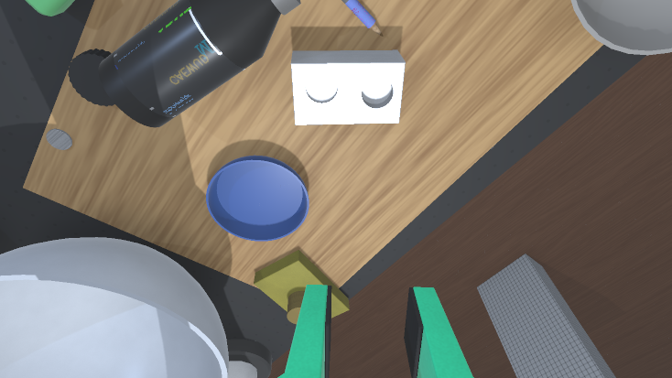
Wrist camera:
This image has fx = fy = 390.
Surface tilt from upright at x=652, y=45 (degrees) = 24
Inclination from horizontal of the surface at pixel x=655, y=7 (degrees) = 37
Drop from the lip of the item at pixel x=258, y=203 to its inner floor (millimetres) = 16
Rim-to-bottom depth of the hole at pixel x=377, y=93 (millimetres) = 8
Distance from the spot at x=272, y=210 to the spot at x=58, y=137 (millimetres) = 192
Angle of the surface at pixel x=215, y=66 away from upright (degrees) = 62
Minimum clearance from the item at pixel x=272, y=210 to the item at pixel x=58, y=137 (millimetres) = 119
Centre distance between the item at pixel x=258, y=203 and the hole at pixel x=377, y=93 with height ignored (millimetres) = 150
